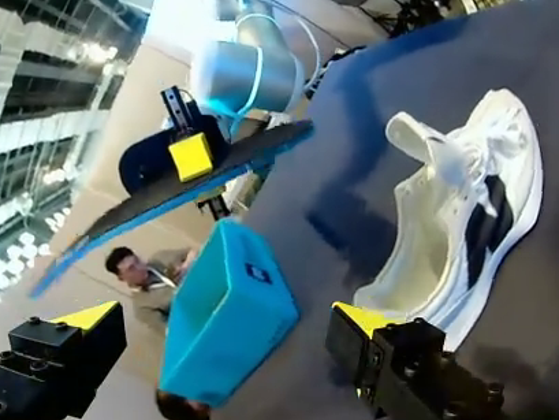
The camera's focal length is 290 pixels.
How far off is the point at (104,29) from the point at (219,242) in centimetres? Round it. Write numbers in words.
five hundred ninety-three centimetres

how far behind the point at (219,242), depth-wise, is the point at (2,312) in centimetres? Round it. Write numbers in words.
thirty-four centimetres

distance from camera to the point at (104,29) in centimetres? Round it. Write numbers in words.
four hundred fifteen centimetres

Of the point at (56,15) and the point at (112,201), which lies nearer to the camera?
the point at (112,201)

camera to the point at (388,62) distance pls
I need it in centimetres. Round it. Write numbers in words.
sixty centimetres

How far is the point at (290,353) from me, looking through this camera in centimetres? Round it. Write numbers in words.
forty-five centimetres

